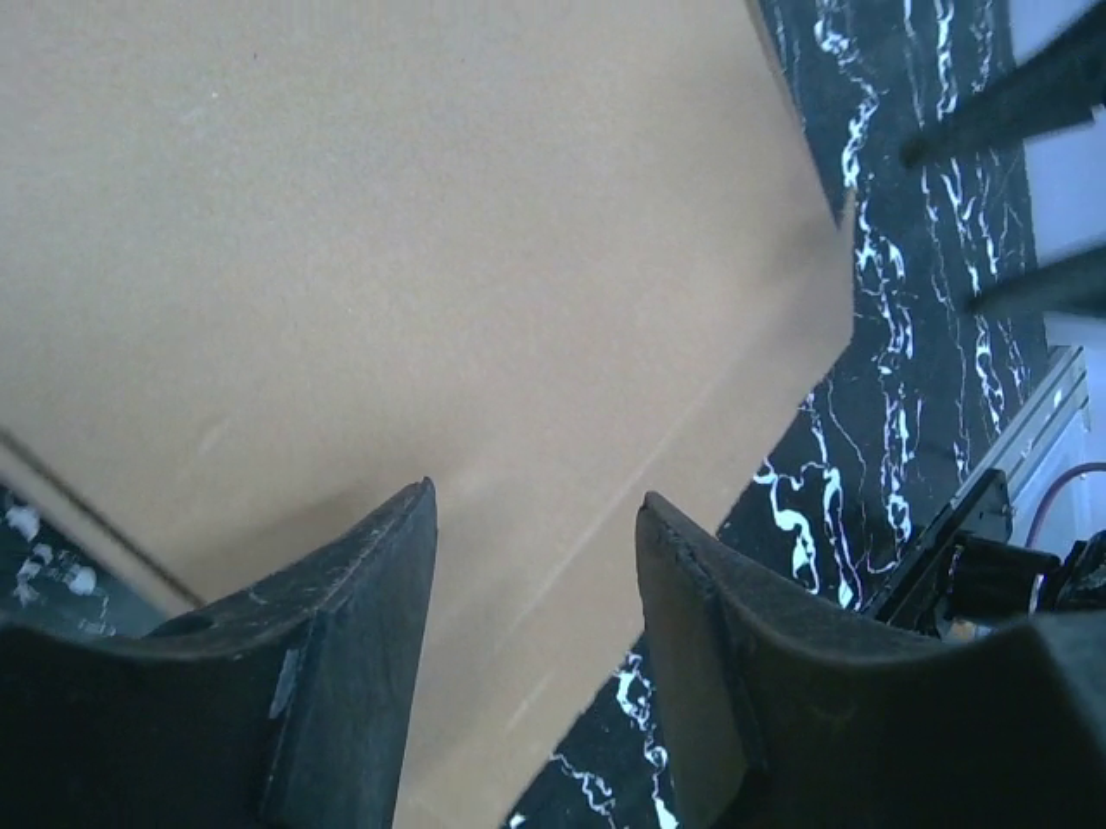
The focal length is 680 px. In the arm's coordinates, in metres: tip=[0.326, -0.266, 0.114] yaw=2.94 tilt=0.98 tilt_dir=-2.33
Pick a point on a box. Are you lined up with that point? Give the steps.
Box: at (512, 251)
Where the gripper would land, going straight down: (446, 480)
Offset right in the image ≈ 0.020 m
Offset up in the image ≈ 0.061 m
Image right, in the arm's axes = (cos(yaw), sin(yaw)) = (cos(2.94), sin(2.94)) = (-0.980, 0.200)
Image up, in the arm's axes = (-sin(yaw), cos(yaw)) = (-0.200, -0.980)
Move = offset right × image right + offset up × image up = 0.020 × (-0.980, 0.200) + 0.061 × (-0.200, -0.980) = (-0.032, -0.056) m
New position = tip + move = (0.326, -0.266) + (-0.032, -0.056) = (0.294, -0.322) m
Length of the move = √((-0.032)² + (-0.056)²) = 0.064 m
Lined up (within 0.02 m)? 0.064 ≥ 0.02, so no
